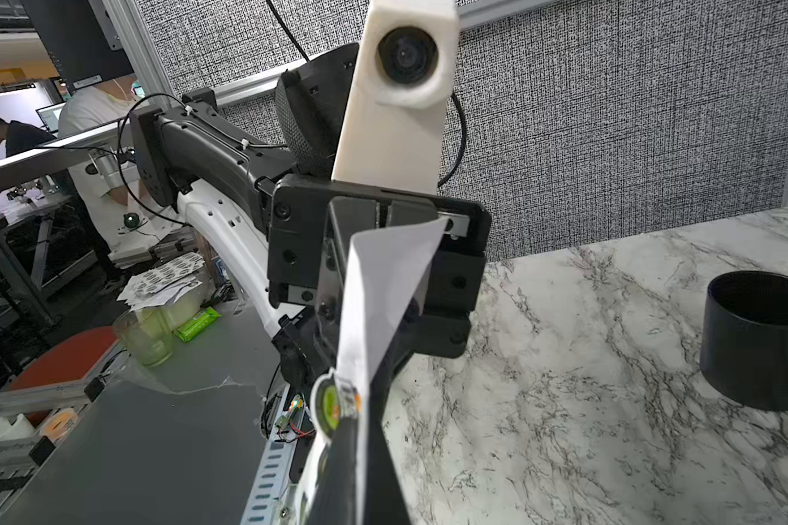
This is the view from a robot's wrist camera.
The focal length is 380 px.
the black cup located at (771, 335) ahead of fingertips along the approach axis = 0.20 metres
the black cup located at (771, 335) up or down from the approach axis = down
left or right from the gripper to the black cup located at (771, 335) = right
